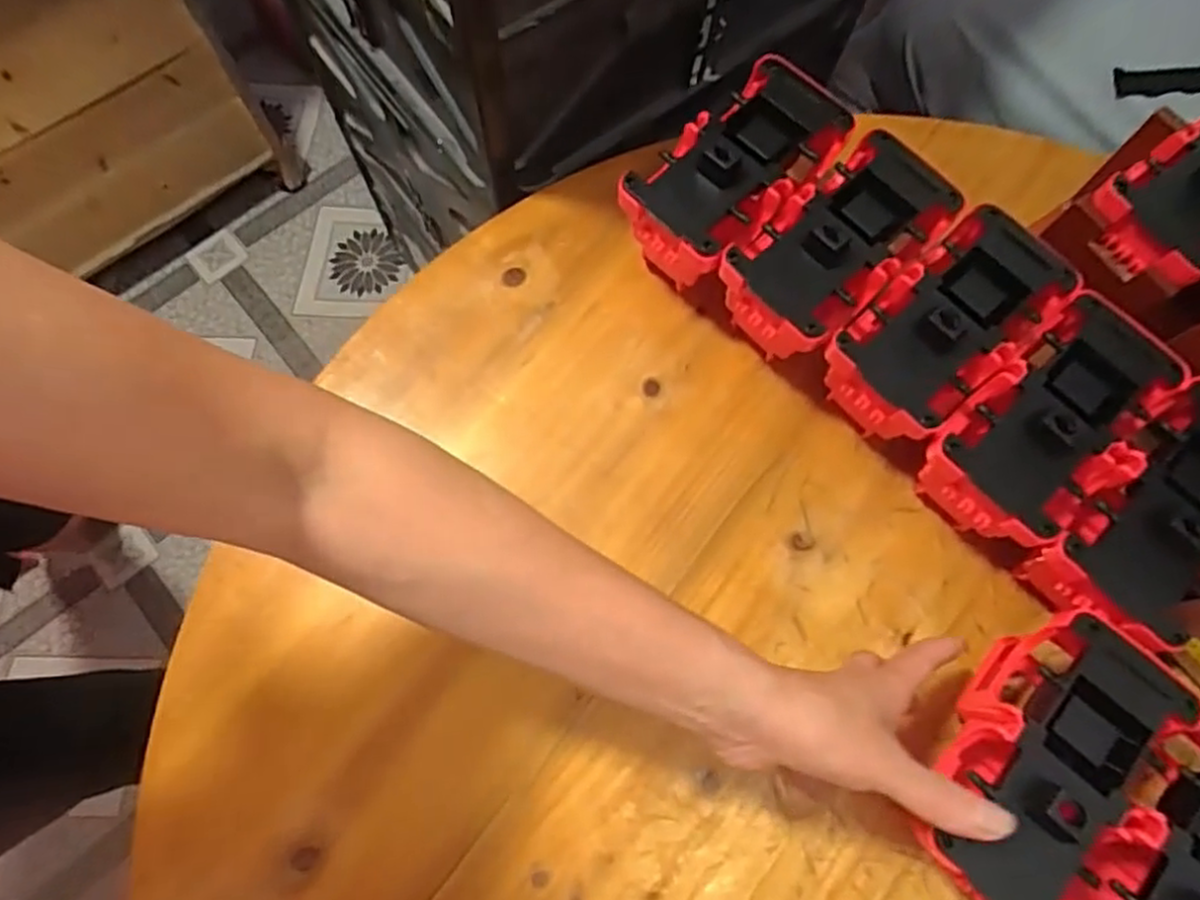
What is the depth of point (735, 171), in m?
0.459
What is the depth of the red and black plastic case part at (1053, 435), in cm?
42.7
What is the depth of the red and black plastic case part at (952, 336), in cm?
46.9
